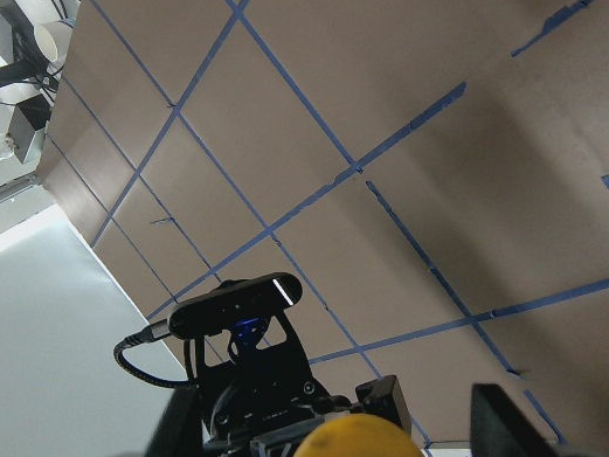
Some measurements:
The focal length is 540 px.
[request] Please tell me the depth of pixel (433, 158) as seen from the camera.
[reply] About 59.2 centimeters.
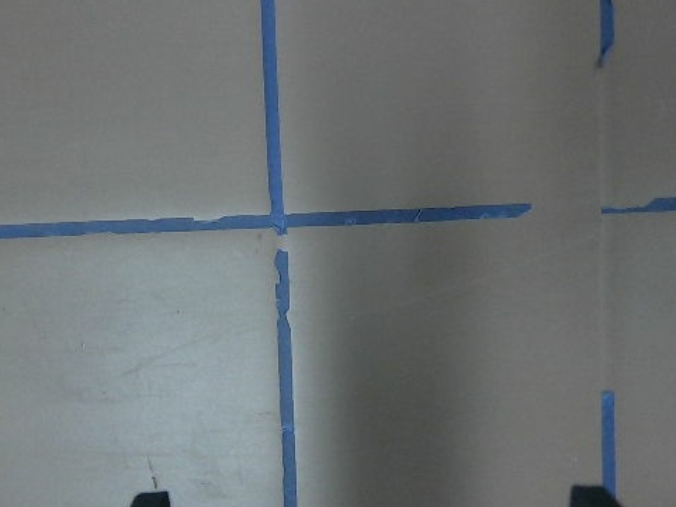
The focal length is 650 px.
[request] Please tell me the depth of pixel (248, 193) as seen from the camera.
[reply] About 48.0 centimeters.
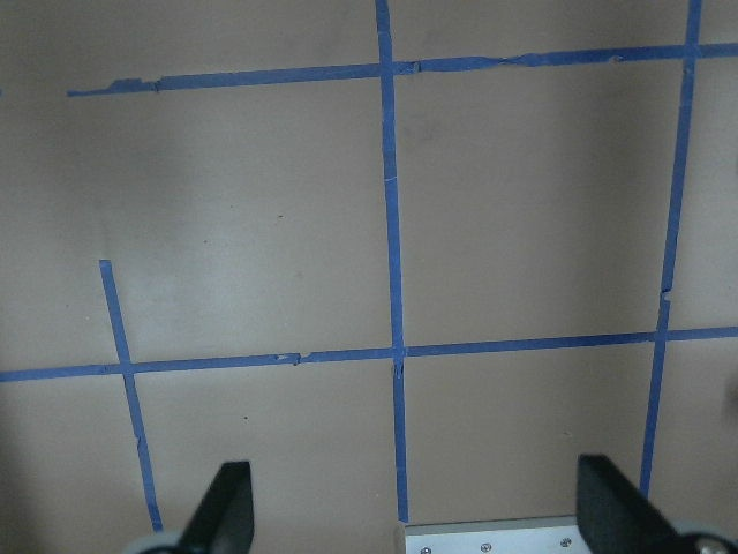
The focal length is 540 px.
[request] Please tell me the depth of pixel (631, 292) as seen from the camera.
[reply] About 47.3 centimeters.
